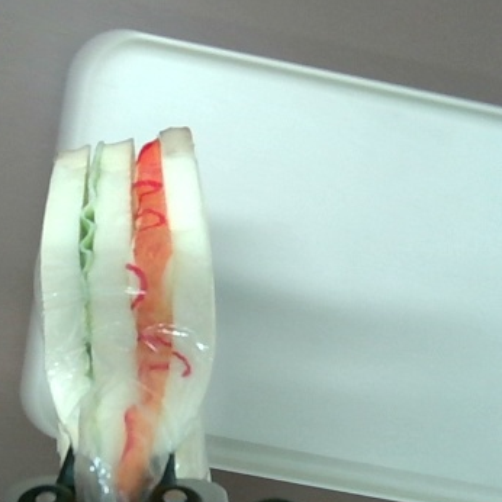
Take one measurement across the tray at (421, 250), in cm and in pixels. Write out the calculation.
True size ≈ 27.2 cm
Opposite edges: (292, 481), (374, 81)
Size in pixels = sqrt((374 - 292)^2 + (481 - 81)^2) = 408 px
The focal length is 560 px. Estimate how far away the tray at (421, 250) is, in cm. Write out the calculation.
Distance from the camera = focal length * true size / size in pixels = 560 * 27.2 / 408 = 37.3 cm
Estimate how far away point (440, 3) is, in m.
0.338
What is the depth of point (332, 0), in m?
0.339
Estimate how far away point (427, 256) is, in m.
0.365
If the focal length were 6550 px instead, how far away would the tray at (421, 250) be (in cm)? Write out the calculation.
Distance from the camera = focal length * true size / size in pixels = 6550 * 27.2 / 408 = 436.7 cm
